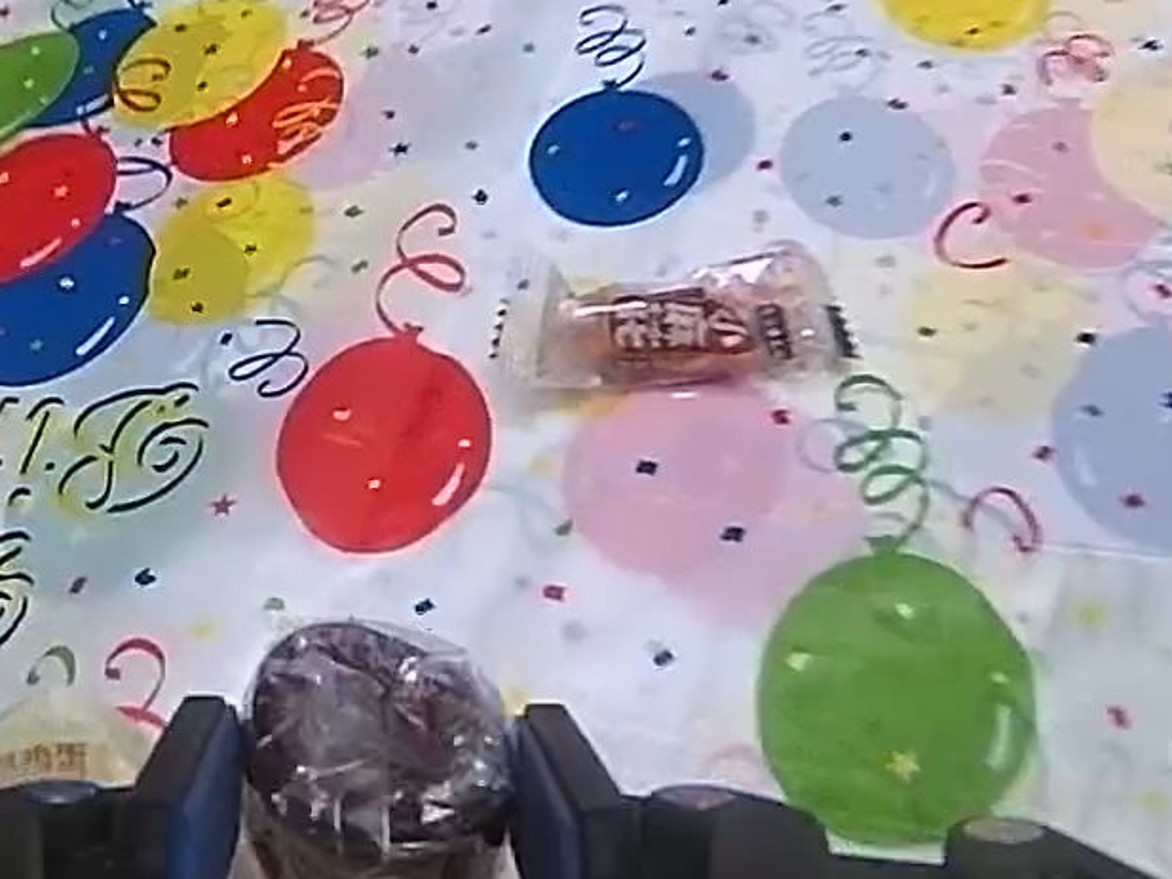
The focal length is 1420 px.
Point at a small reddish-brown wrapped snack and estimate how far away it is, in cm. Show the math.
Pixel: (686, 325)
Edges: (529, 339), (835, 306)
Span in pixels = √((835 - 529)² + (339 - 306)²) = 308 px
Real span ≈ 5.9 cm
Depth = focal length × real span / span in pixels = 1420 × 5.9 / 308 = 27.2 cm
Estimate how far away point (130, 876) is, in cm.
9.5
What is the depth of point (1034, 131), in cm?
28.3
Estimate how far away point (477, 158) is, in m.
0.307
